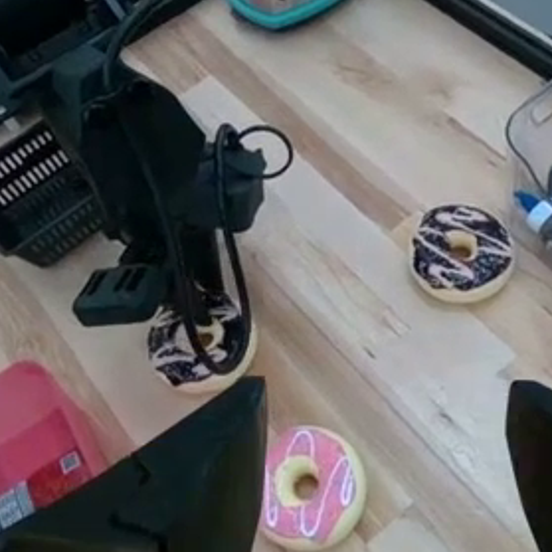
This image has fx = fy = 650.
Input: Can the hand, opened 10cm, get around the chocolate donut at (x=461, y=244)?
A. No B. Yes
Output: B. Yes
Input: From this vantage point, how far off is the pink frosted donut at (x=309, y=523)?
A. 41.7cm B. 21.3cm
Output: A. 41.7cm
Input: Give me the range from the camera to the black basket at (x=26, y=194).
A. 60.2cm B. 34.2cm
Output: A. 60.2cm
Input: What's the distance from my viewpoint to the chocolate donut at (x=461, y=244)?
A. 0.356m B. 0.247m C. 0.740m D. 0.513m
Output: D. 0.513m
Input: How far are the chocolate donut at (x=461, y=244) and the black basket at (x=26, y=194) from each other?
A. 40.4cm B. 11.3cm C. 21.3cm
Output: A. 40.4cm
